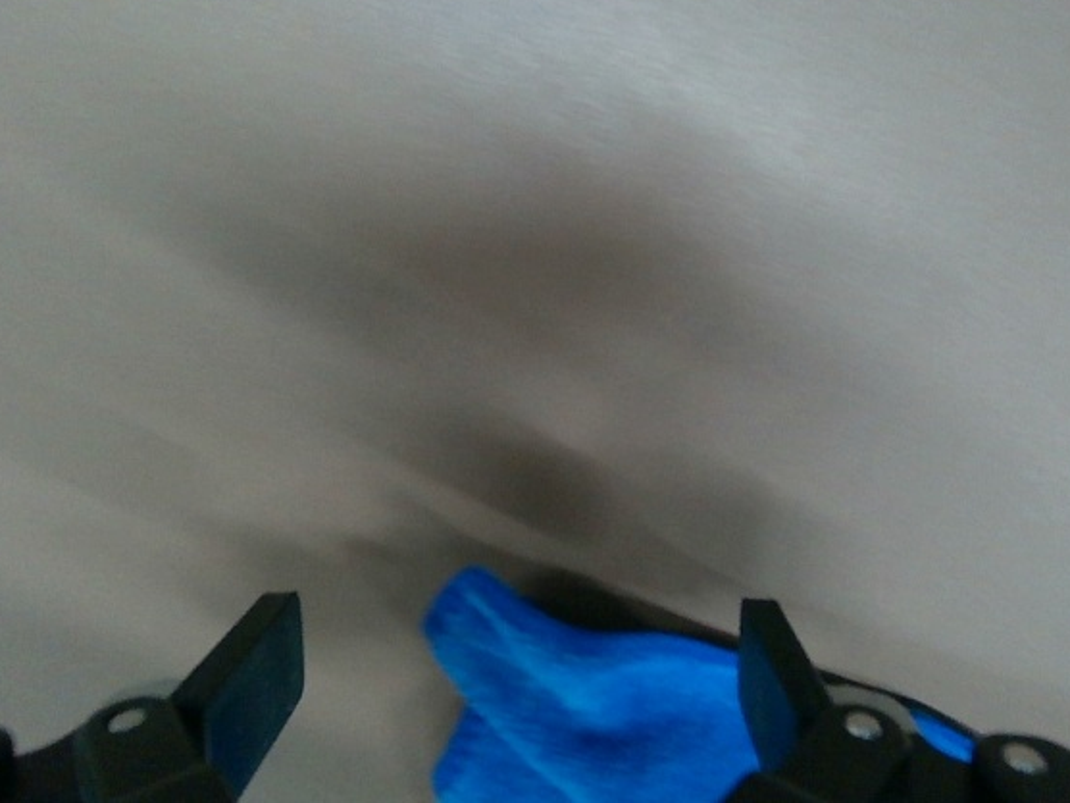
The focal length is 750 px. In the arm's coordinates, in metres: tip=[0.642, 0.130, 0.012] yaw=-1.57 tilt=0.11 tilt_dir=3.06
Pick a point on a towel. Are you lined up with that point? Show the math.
Towel: pixel (591, 698)
Where the gripper would land: (528, 601)
Error right in the picture: about 0.014 m
Error up in the picture: about -0.024 m
Picture right, in the arm's axes = (cos(yaw), sin(yaw)) = (cos(-1.57), sin(-1.57)) = (0.001, -1.000)
Picture up, in the arm's axes = (-sin(yaw), cos(yaw)) = (1.000, 0.001)
Move = error right * picture right + error up * picture up = 0.014 * (0.001, -1.000) + (-0.024) * (1.000, 0.001) = (-0.024, -0.014) m
New position = tip + move = (0.642, 0.130) + (-0.024, -0.014) = (0.618, 0.116) m
Distance to move = sqrt((-0.024)^2 + (-0.014)^2) = 0.028 m
Lined up (within 0.02 m)? 0.028 >= 0.02, so no
